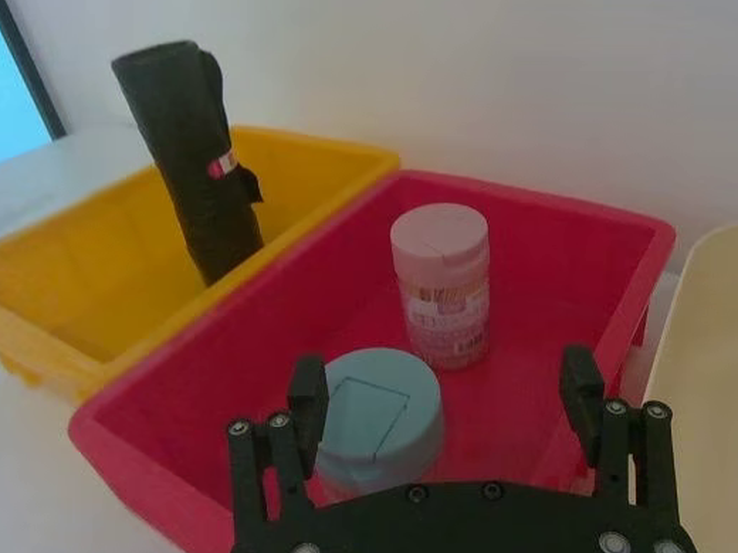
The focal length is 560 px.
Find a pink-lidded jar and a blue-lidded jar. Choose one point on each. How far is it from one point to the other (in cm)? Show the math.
Pink-lidded jar: at (443, 280), depth ≈ 26.7 cm
Blue-lidded jar: at (381, 416), depth ≈ 18.4 cm
Difference in the image plane ≈ 4.7 cm
Depth difference = 26.7 - 18.4 = 8.3 cm
Distance = √(difference in the image plane² + depth difference²) = √(4.7² + 8.3²) = 9.5 cm
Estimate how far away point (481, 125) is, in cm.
39.8
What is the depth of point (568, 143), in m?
0.37
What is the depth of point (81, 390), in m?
0.23
